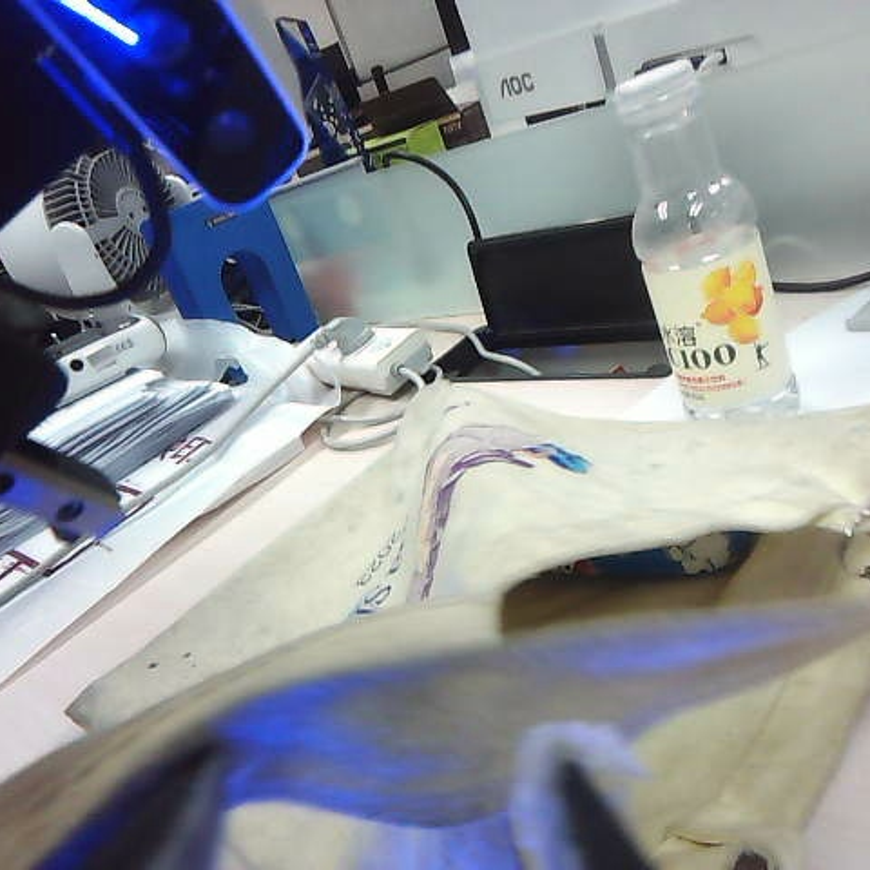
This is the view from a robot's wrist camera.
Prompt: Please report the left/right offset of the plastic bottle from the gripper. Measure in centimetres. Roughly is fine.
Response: right by 13

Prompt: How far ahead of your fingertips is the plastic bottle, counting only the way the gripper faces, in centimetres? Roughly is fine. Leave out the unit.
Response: 36

